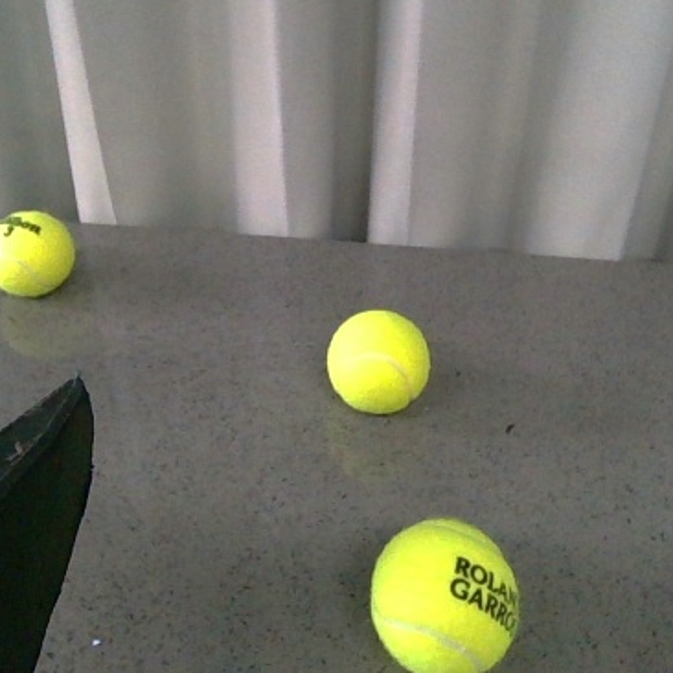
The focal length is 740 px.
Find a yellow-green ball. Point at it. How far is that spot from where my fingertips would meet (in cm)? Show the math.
Where the fingertips would meet: at (383, 405), depth ≈ 10.0 cm
Yellow-green ball: at (376, 359), depth ≈ 45.2 cm
Forward = object depth − fingertip depth = 45.2 − 10.0 = 35.2 cm
Right of the fingertips ≈ 2.3 cm
Down from the fingertips ≈ 5.1 cm
Distance = √(forward² + right² + down²) = √(35.2² + 2.3² + 5.1²) = 35.6 cm
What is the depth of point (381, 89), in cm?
61.1
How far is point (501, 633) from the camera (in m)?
0.302
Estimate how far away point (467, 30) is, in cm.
57.7
